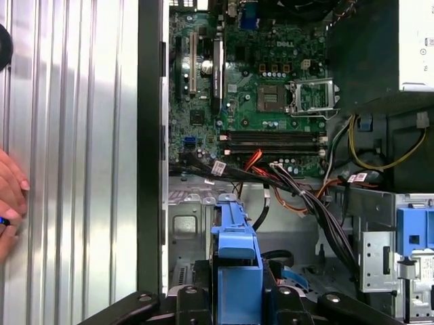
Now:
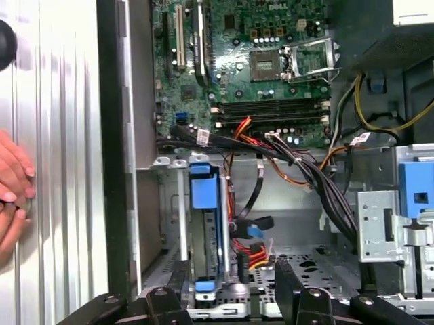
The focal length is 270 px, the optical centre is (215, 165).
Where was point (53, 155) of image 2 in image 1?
[49, 169]
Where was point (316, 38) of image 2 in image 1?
[319, 79]
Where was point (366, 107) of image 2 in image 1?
[356, 144]
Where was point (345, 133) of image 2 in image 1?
[337, 165]
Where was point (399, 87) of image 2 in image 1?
[382, 127]
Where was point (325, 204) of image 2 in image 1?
[328, 237]
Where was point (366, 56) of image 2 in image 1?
[366, 105]
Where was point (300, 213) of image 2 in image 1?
[292, 235]
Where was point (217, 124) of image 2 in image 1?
[225, 151]
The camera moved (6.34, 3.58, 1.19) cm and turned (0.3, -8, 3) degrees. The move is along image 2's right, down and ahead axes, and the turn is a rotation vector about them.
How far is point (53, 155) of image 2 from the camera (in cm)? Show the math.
Same point in image 1: (49, 169)
Lens distortion: small
With the camera's turn undone = (49, 169) rotated by (-0.3, 8, -3) degrees = (98, 177)
Shift in x = 98 - 53 = 45 px
Pixels from centre = 98 - 215 = -117 px
Depth = (focal length * move right - pixels from centre * move ahead) / shift = (270 * 6.34 - (-117) * 1.19) / 45 = (1711.8 - (-139.23)) / 45 = 1851.03 / 45 = 41.1 cm
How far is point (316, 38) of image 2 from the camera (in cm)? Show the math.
Same point in image 1: (319, 79)
Lens distortion: small
With the camera's turn undone = (319, 79) rotated by (-0.3, 8, -3) degrees = (360, 68)
Shift in x = 360 - 316 = 44 px
Pixels from centre = 360 - 215 = 145 px
Depth = (focal length * move right - pixels from centre * move ahead) / shift = (270 * 6.34 - 145 * 1.19) / 44 = (1711.8 - 172.55) / 44 = 1539.25 / 44 = 35.0 cm
